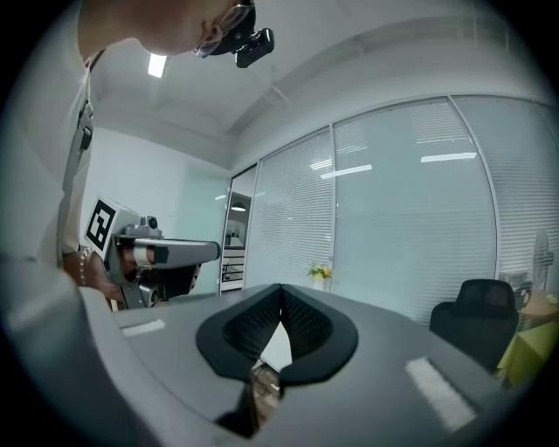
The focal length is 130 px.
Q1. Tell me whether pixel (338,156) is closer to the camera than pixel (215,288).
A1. yes

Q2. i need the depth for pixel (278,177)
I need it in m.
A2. 1.48

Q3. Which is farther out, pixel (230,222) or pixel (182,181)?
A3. pixel (230,222)

